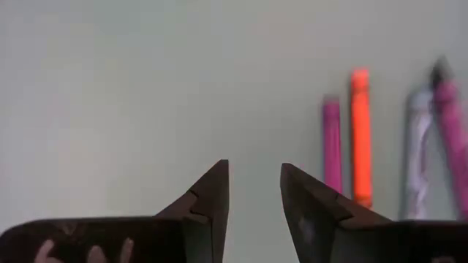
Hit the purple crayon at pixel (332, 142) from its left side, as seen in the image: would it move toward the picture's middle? no
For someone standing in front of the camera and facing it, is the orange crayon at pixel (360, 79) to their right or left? left
